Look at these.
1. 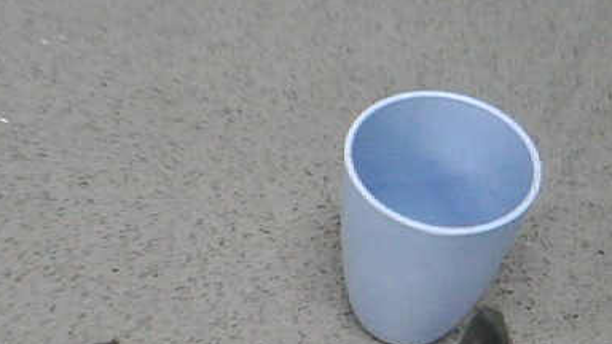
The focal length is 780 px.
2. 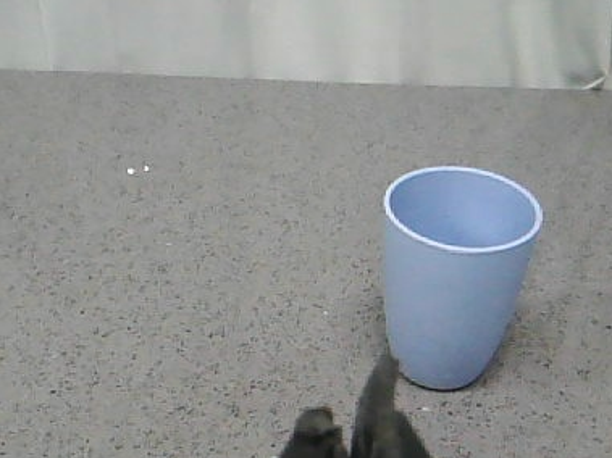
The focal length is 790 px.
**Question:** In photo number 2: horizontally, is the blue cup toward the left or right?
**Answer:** right

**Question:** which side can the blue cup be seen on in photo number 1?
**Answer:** right

